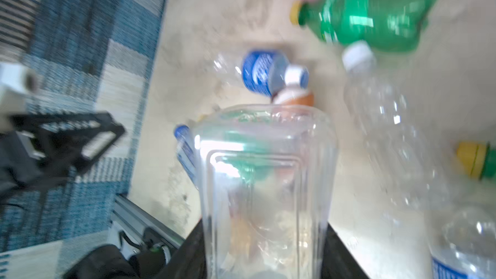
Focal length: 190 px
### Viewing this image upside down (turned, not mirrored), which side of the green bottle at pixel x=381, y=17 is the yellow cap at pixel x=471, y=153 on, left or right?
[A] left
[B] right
[A] left

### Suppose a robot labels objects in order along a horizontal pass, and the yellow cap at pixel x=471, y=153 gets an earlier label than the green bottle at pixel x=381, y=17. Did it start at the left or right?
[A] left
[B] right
[B] right

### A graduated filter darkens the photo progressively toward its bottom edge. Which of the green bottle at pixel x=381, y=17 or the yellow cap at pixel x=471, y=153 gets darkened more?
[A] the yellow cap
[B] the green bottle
[A] the yellow cap

